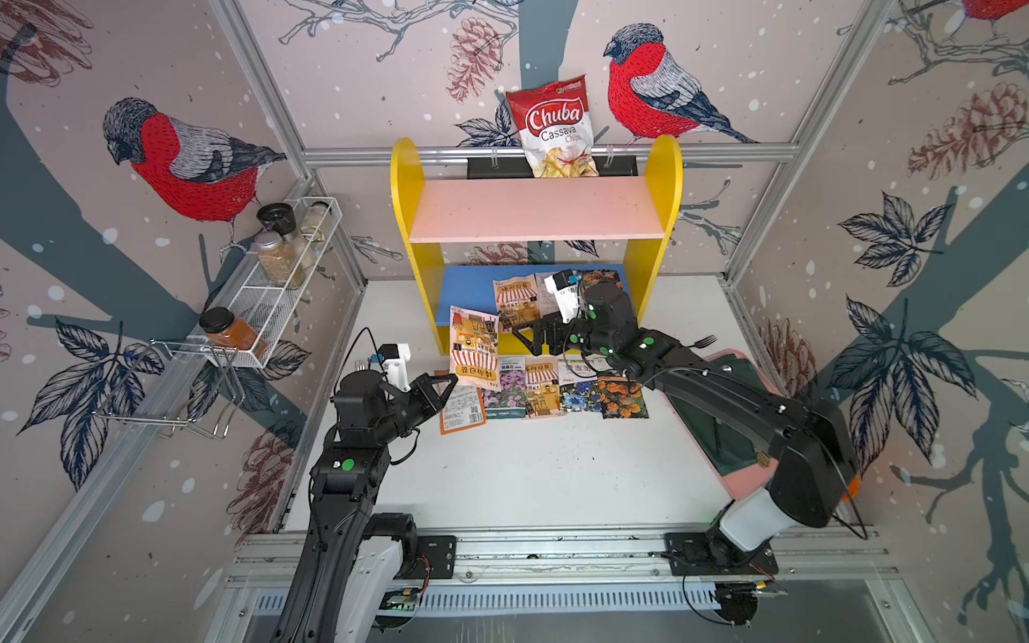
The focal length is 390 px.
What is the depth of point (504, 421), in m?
0.936
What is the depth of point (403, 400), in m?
0.631
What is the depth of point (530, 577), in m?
0.732
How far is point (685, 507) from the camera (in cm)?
81.5
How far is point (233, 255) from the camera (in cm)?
76.9
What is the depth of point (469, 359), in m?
0.766
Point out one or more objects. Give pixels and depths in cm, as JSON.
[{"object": "market stall seed bag", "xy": [542, 386], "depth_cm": 98.6}, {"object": "blue flower seed bag", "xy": [570, 401], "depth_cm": 95.5}, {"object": "orange sauce jar", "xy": [222, 327], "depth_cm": 60.1}, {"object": "silver lid spice jar", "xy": [276, 256], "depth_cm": 72.2}, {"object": "white wire spice rack", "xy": [245, 329], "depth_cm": 65.3}, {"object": "chrome wire hook rack", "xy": [200, 389], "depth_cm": 69.3}]
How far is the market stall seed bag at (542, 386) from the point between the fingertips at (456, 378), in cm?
31.4
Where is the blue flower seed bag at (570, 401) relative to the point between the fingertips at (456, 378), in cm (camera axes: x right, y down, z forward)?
24.0, 9.7, 22.3
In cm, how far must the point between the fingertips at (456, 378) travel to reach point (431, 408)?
10.9
